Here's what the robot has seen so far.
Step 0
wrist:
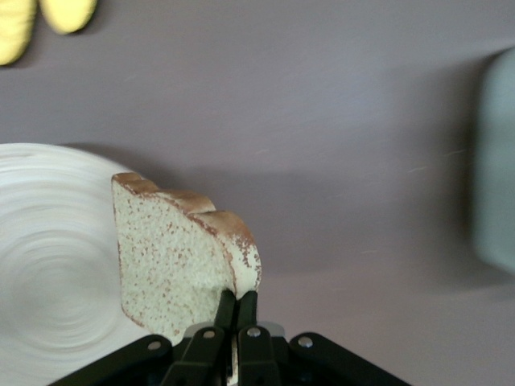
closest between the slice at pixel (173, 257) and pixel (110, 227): the slice at pixel (173, 257)
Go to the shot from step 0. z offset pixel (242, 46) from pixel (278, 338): 0.189 m
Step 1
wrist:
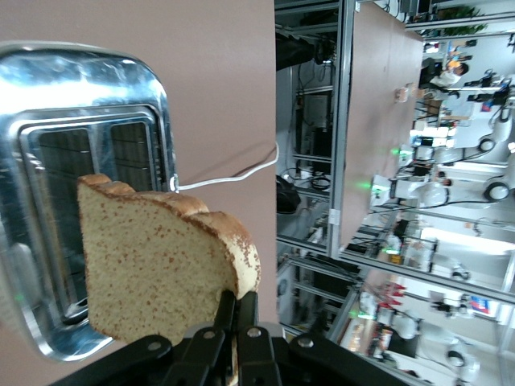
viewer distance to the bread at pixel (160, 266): 0.176 m
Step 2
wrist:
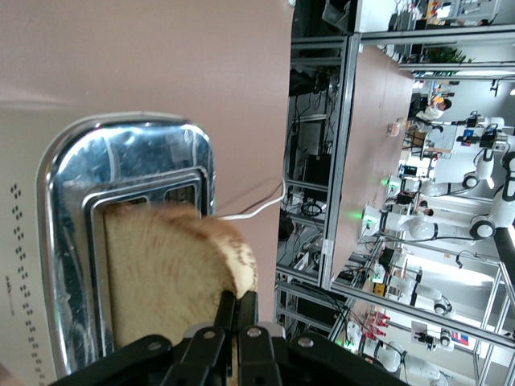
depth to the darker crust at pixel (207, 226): 0.161 m
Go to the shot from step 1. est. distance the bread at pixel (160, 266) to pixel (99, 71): 0.153 m
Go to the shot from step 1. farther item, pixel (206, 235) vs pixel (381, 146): pixel (381, 146)
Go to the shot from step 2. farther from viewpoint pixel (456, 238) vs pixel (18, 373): pixel (456, 238)
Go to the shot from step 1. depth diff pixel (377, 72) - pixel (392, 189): -0.395 m
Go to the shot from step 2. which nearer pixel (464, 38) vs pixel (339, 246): pixel (464, 38)
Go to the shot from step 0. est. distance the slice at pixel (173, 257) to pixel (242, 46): 0.230 m
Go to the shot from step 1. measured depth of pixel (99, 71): 0.226 m
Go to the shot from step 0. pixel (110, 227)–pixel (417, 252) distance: 0.344 m
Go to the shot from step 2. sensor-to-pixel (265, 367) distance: 0.090 m
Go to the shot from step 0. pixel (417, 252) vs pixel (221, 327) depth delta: 0.249 m
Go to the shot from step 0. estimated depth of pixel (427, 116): 0.346 m
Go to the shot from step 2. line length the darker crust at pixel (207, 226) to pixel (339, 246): 1.553 m
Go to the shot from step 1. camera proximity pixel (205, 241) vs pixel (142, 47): pixel (205, 241)
